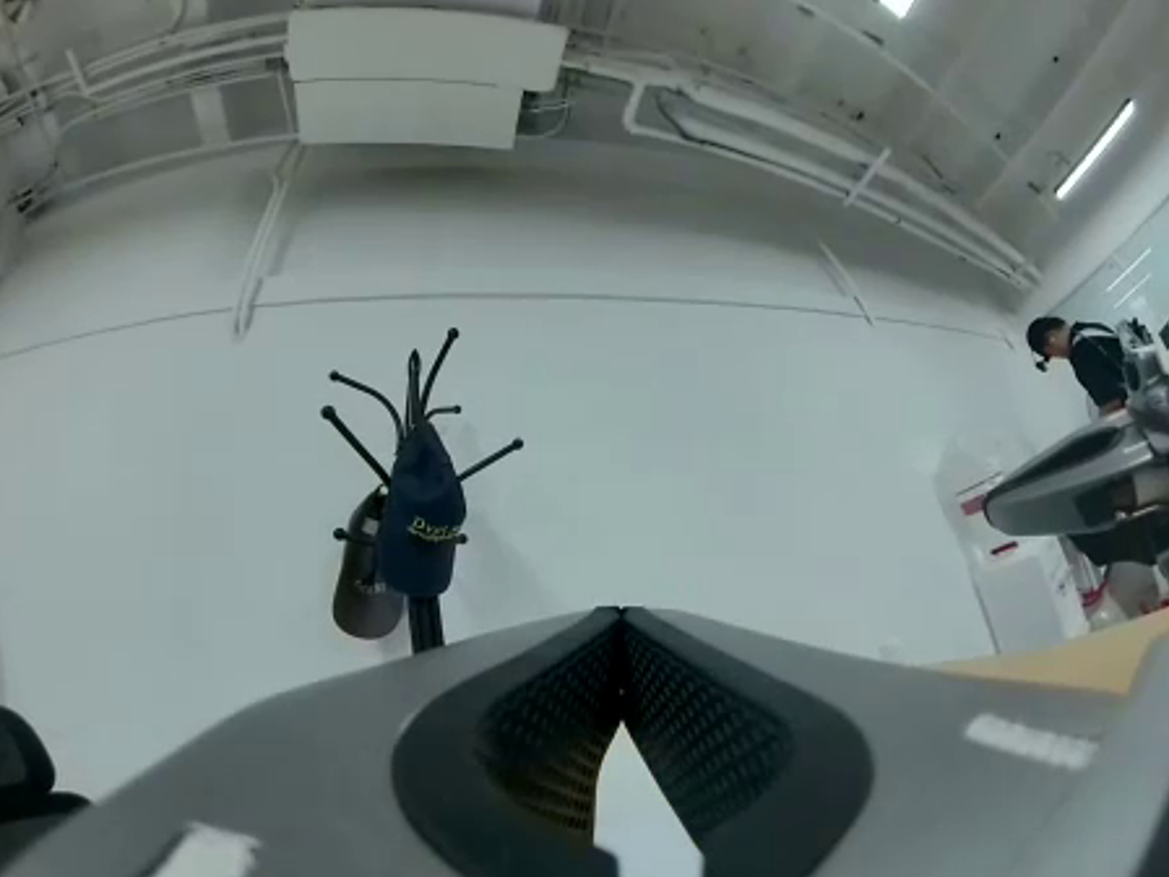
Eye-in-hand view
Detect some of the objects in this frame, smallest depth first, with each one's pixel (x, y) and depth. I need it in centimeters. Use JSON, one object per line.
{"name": "navy blue cap", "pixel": [425, 513], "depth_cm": 51.5}
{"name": "black electric fan", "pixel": [368, 599], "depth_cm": 63.5}

